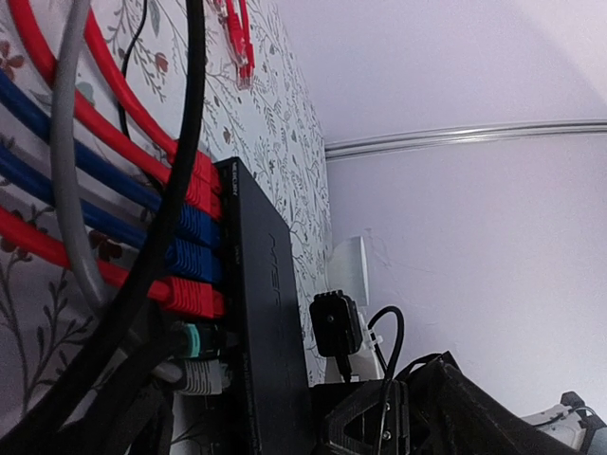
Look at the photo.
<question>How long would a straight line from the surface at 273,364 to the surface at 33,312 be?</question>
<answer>10.5 centimeters</answer>
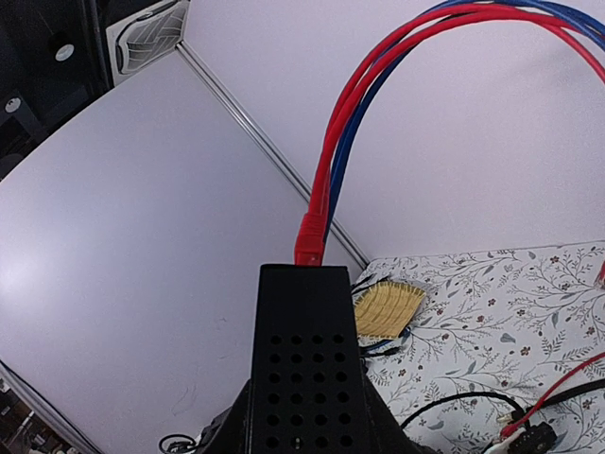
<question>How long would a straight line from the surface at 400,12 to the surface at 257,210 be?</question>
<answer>66.7 centimeters</answer>
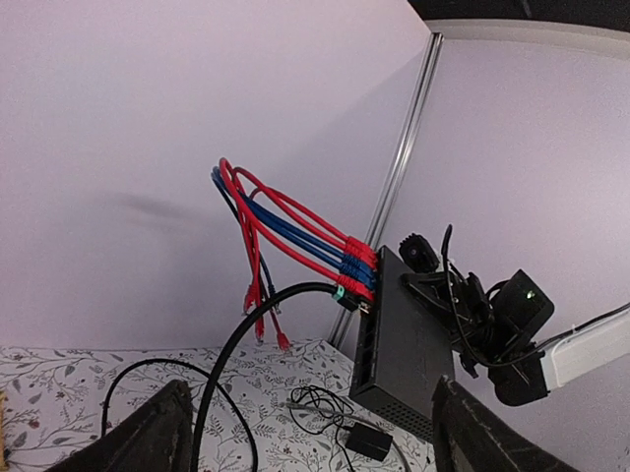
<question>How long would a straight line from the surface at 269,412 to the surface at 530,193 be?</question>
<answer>69.4 centimeters</answer>
